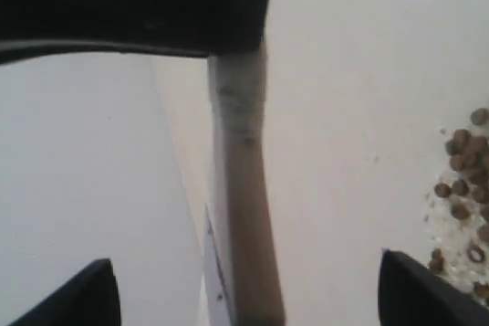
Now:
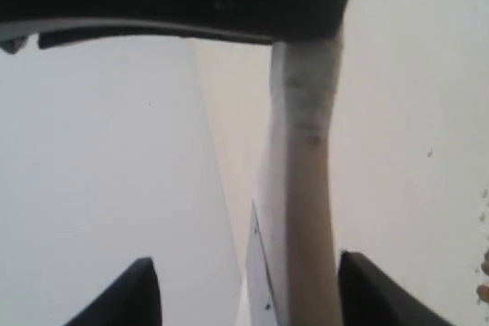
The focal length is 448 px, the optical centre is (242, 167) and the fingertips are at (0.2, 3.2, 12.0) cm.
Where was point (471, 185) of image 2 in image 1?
[413, 187]
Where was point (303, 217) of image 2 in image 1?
[242, 209]
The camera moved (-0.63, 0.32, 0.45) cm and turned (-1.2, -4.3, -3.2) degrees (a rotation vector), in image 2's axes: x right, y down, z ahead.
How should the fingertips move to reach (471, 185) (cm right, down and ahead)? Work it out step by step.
Match in image 1: (413, 187)
Lens distortion: small, but the point shifts too little to triangulate reliably
Depth by eye ≈ 22.3 cm
Right of the camera ≈ 11.2 cm
Down from the camera ≈ 0.9 cm
Offset = (right, down, depth) - fingertips = (11.2, 0.9, 22.3) - (0.2, 3.2, 12.0) = (11.0, -2.3, 10.3) cm
Would the fingertips close on that exact spot? no
